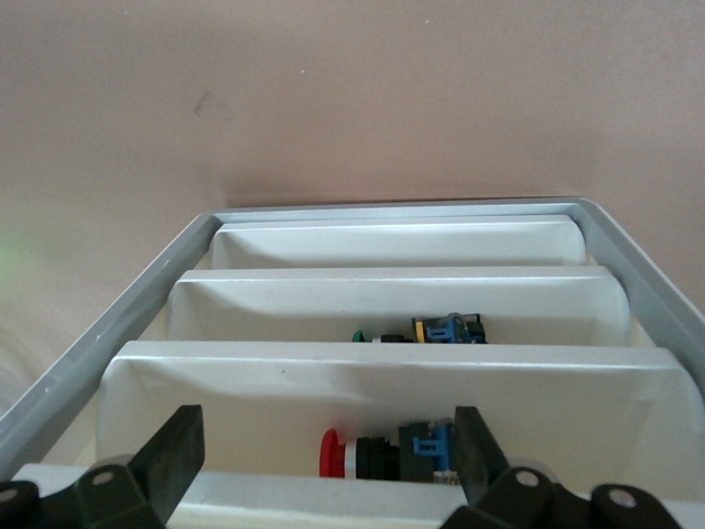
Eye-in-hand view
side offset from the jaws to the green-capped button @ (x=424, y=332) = Right 5.0 centimeters
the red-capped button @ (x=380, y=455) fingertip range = 5.2 centimeters
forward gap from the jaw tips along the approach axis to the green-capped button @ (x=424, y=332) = 8.5 centimeters
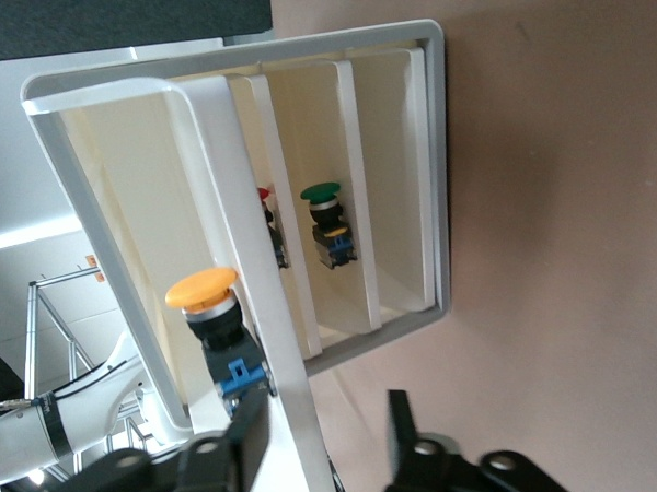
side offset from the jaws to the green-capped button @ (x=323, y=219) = Left 1.8 centimeters
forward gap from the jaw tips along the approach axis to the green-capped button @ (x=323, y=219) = 24.6 centimeters
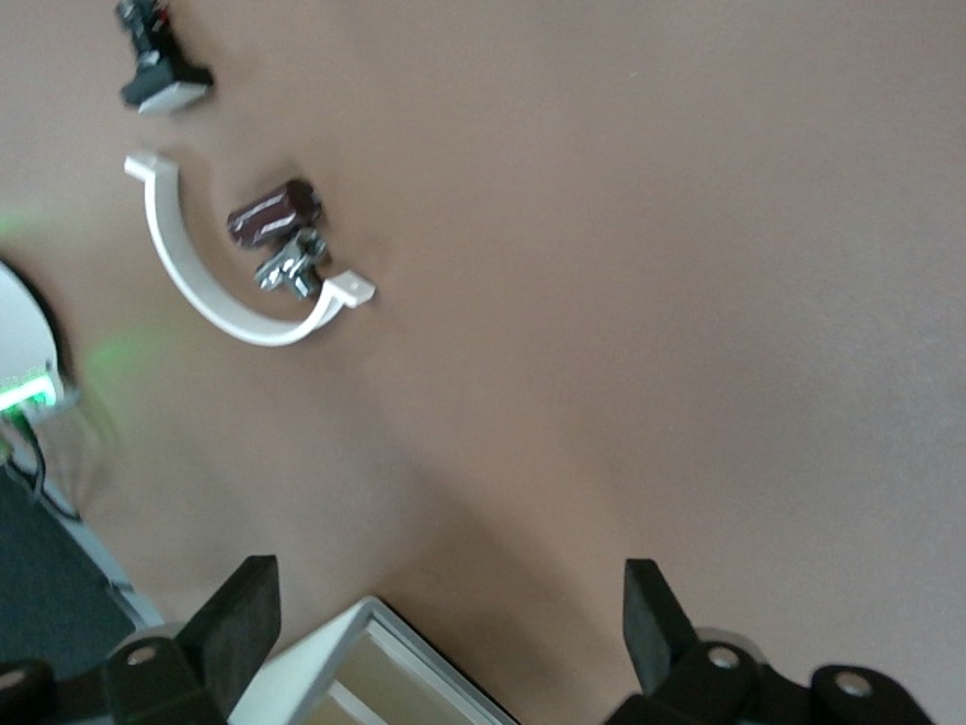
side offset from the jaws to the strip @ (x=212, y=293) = Left 20.2 centimeters
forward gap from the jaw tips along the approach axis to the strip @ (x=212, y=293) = 29.2 centimeters
